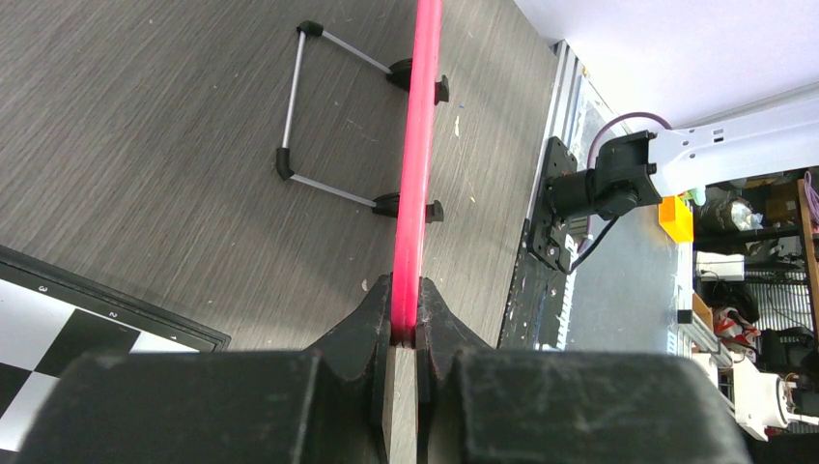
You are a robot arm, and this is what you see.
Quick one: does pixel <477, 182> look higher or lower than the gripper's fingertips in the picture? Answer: higher
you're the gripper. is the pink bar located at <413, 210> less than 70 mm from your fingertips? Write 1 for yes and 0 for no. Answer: 1
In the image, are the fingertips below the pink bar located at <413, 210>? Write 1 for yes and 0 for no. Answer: 1
